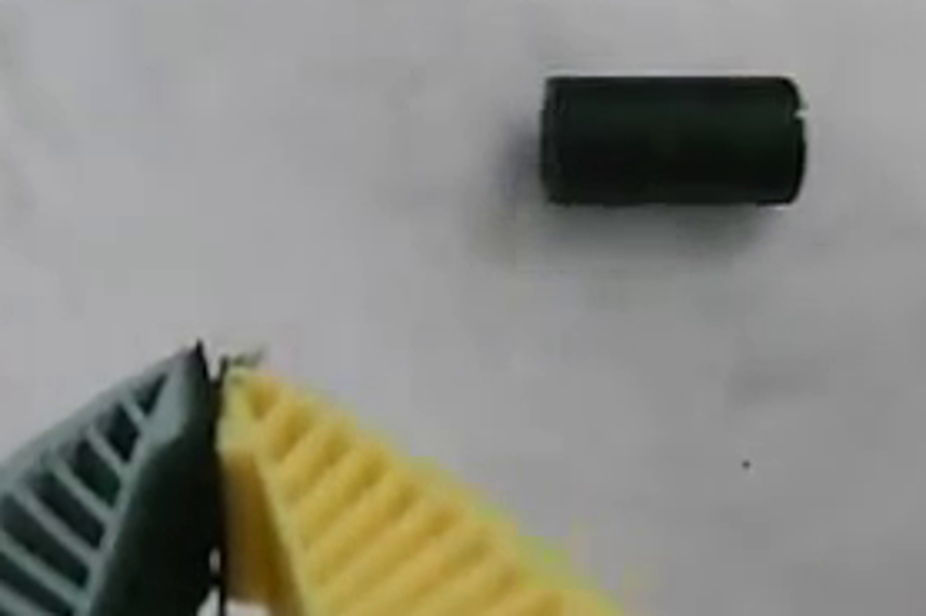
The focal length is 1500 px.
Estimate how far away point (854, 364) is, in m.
0.222
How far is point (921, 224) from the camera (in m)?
0.230
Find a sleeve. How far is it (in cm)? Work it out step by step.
Location: (671, 141)
Edges: (537, 140), (807, 144)
Size in pixels = √((807 − 537)² + (144 − 140)²) = 270 px
True size ≈ 3.9 cm
Distance from the camera = focal length × true size ÷ size in pixels = 1500 × 3.9 ÷ 270 = 21.7 cm
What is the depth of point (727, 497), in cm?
21.6
